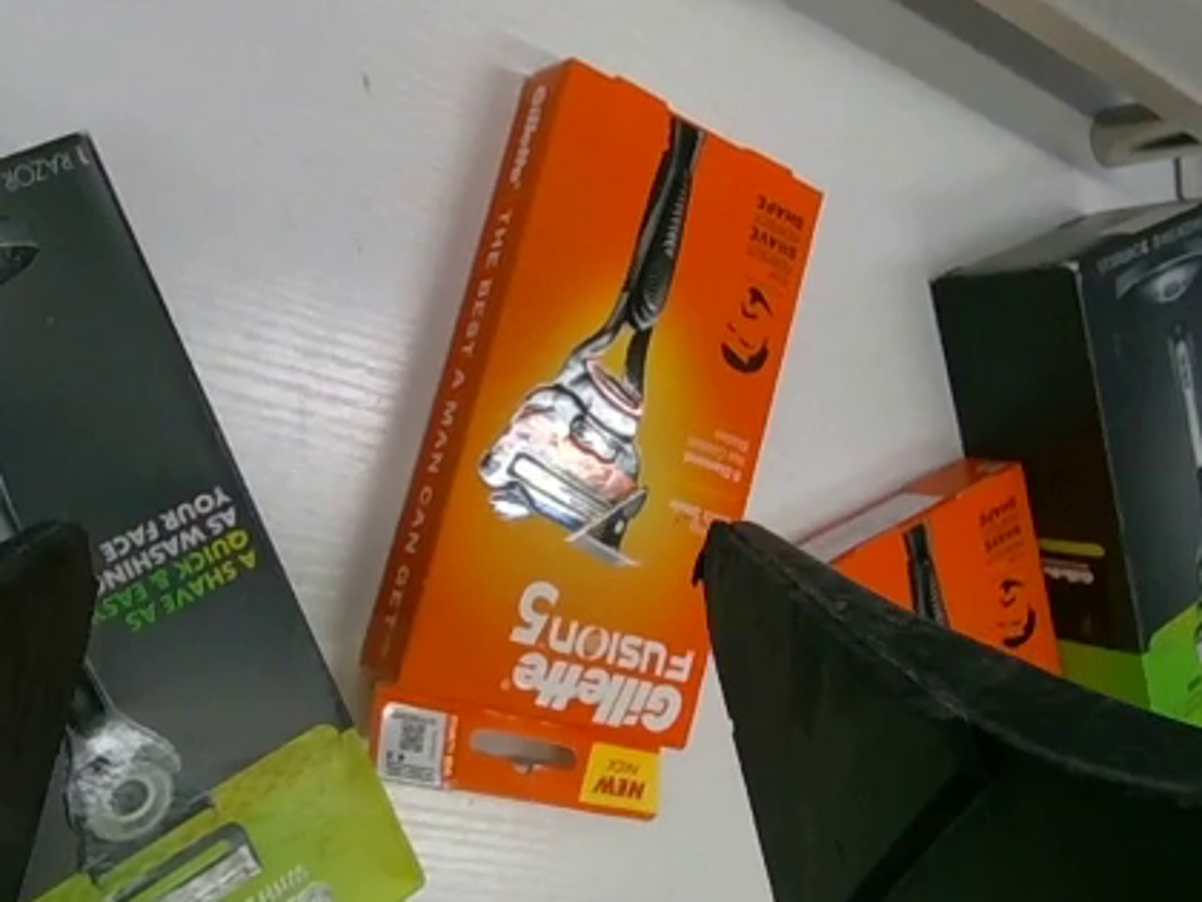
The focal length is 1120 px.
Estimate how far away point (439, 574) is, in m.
0.28
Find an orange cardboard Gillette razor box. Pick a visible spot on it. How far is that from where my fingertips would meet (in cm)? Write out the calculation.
Where the fingertips would meet: pixel (396, 542), depth ≈ 14.9 cm
Orange cardboard Gillette razor box: pixel (536, 645), depth ≈ 29.7 cm
Ahead = object depth - fingertip depth = 29.7 - 14.9 = 14.8 cm
Right of the fingertips ≈ 3.1 cm
Down from the fingertips ≈ 4.4 cm
Distance = sqrt(ahead^2 + right^2 + down^2) = sqrt(14.8^2 + 3.1^2 + 4.4^2) = 15.7 cm
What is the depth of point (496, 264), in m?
0.30
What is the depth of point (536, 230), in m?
0.29
